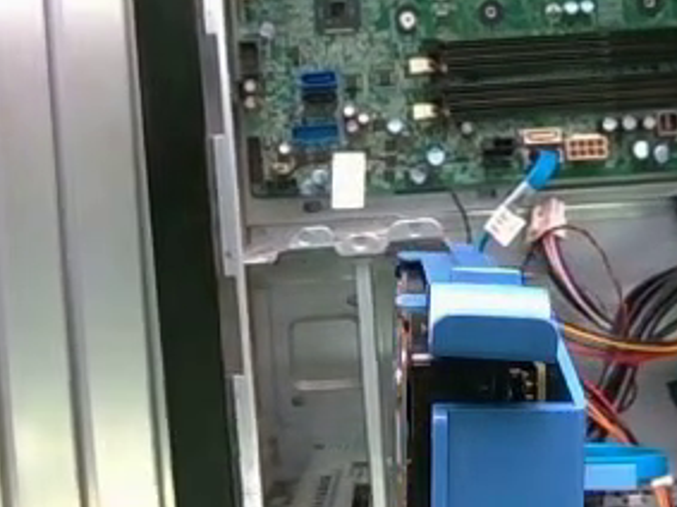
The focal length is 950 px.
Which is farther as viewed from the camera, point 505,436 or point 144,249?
point 144,249

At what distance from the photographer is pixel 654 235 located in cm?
44.5

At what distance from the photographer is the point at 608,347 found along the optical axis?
1.269 ft

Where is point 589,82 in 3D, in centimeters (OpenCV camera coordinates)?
(11.6, -7.9, 42.9)

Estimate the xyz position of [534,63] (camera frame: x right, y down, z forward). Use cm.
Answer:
(9.1, -8.8, 43.1)

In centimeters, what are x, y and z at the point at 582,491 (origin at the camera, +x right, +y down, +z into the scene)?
(3.1, 3.0, 11.9)

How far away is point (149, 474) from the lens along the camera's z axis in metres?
0.481

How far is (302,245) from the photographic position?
0.308 m

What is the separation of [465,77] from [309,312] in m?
0.135

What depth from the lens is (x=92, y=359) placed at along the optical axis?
0.479 meters

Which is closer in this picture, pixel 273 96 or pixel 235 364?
pixel 235 364

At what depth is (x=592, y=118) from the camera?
432mm

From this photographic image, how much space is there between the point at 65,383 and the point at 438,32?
0.251 meters

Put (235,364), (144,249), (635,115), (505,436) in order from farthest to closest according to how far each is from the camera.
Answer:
(144,249) → (635,115) → (235,364) → (505,436)

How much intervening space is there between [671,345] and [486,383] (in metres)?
0.289

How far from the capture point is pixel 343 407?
1.532 ft

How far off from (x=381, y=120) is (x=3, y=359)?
224mm

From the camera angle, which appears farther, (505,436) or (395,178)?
(395,178)

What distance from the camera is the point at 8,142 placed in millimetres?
476

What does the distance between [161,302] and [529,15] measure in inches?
9.24

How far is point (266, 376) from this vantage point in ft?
1.536

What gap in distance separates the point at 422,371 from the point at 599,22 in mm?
351

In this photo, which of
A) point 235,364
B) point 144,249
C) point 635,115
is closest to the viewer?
point 235,364
